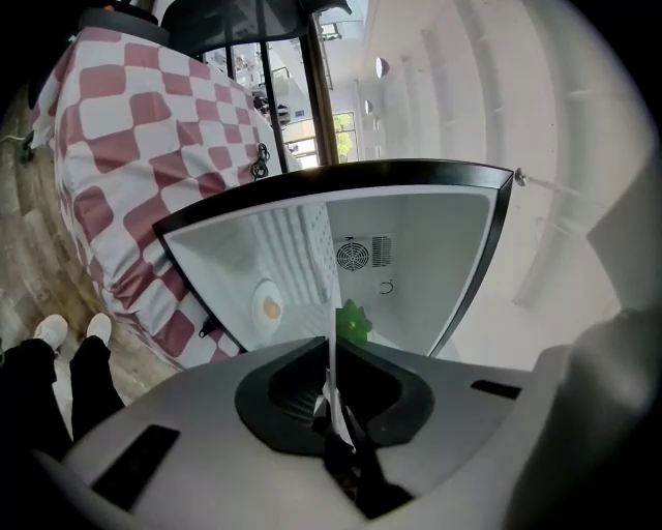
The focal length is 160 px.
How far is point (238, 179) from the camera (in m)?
0.378
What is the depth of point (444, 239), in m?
0.194
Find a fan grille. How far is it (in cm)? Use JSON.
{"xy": [355, 255], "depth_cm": 37.4}
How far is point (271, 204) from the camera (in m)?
0.126
